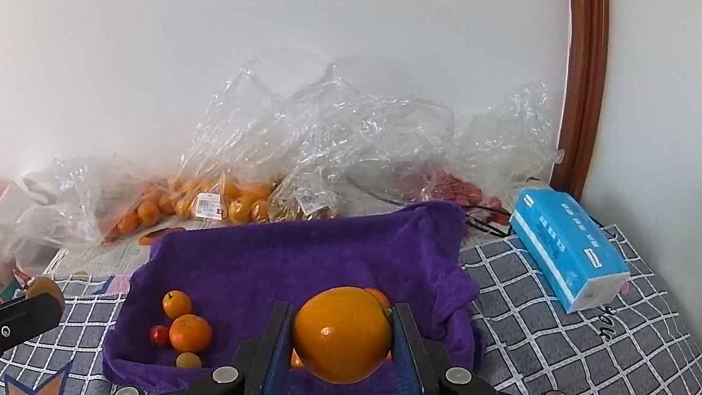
To centre the blue tissue pack in the photo, should the camera be panned right or left? Answer in JSON.
Answer: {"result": "right"}
Which way would a fan aimed from the orange at pixel <342, 334> at the blue tissue pack push the air, left or right as seen by the camera? Answer in JSON.
Answer: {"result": "right"}
If a point cloud filter discards everything beyond a cutoff distance, which of the orange at pixel <342, 334> or the blue tissue pack could survive while the other is cut? Answer in JSON.
Answer: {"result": "the orange"}
If you rescaled a life-size picture of the blue tissue pack to the real size of the orange at pixel <342, 334>, would it get smaller? Answer in JSON.
Answer: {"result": "yes"}
If an opening were sized for the orange at pixel <342, 334> but the blue tissue pack needed to pass through, would it be too narrow or too wide? Answer in JSON.
Answer: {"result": "too narrow"}
A shout from the camera bounces off each object. Which of the orange at pixel <342, 334> or the blue tissue pack sends its echo back quicker? Answer in JSON.
Answer: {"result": "the orange"}
